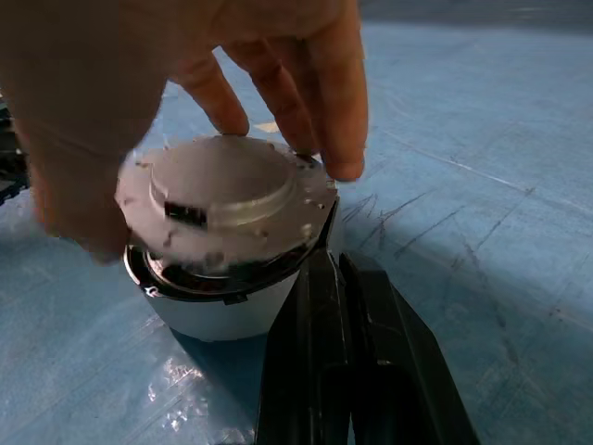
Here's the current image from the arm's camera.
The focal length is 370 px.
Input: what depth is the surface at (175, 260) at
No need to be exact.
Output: Seen from the camera, the surface at (175, 260) lies at a depth of 12 centimeters.
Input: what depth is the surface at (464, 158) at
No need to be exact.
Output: Seen from the camera, the surface at (464, 158) lies at a depth of 21 centimeters.
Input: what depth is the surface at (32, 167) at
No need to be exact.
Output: Seen from the camera, the surface at (32, 167) lies at a depth of 9 centimeters.
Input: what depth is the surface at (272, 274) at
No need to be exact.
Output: Seen from the camera, the surface at (272, 274) lies at a depth of 12 centimeters.
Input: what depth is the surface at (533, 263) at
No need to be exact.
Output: Seen from the camera, the surface at (533, 263) lies at a depth of 15 centimeters.
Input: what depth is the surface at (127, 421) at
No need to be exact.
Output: Seen from the camera, the surface at (127, 421) lies at a depth of 13 centimeters.
